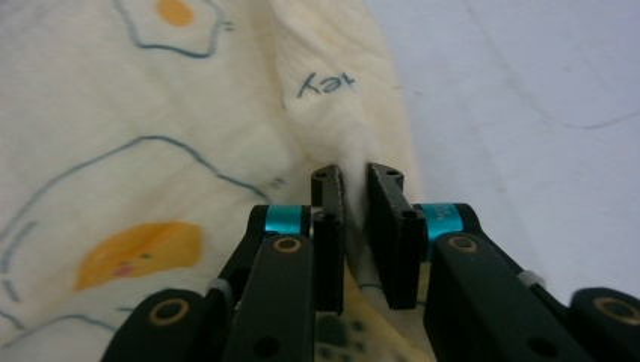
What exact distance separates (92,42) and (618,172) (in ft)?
0.72

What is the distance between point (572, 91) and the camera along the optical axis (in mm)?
141

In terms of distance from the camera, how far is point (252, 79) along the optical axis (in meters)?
0.12

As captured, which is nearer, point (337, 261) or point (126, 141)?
point (337, 261)

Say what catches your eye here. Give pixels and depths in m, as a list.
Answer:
- cloth (113,151): 0.123 m

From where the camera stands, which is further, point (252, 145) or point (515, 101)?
point (515, 101)

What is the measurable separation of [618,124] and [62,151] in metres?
0.22

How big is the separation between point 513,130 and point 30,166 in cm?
18.7

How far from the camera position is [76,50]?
5.19 inches

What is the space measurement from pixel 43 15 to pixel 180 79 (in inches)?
2.54

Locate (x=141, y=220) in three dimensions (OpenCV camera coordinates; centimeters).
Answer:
(-5.5, 1.3, 10.2)

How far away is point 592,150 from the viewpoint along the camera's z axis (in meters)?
0.14

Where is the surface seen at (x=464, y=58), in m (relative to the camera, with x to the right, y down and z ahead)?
(0.063, -0.053, 0.142)

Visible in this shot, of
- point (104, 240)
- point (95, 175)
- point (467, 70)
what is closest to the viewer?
point (104, 240)

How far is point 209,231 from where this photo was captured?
0.10 meters

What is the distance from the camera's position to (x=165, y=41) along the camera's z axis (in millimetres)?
135

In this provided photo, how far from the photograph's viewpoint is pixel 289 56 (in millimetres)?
118

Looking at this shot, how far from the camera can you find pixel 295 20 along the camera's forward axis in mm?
122
